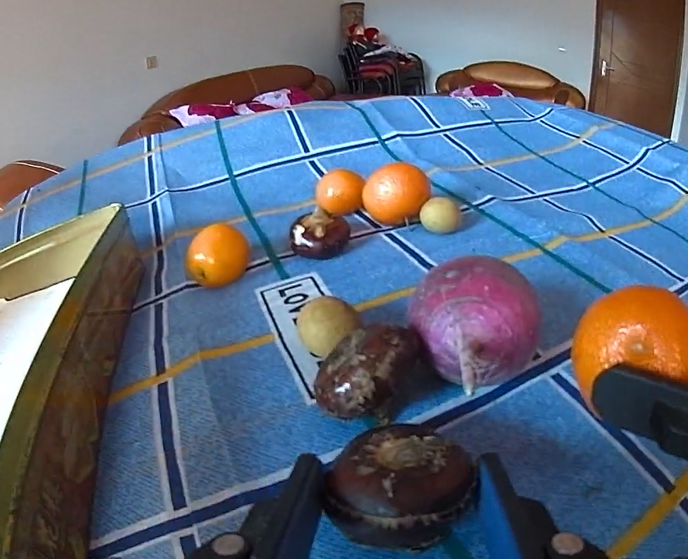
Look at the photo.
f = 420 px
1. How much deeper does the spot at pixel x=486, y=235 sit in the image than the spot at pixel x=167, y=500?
147 mm
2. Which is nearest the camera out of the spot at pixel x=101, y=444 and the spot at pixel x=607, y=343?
the spot at pixel x=607, y=343
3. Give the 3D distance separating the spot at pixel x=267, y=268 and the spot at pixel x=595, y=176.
337 mm
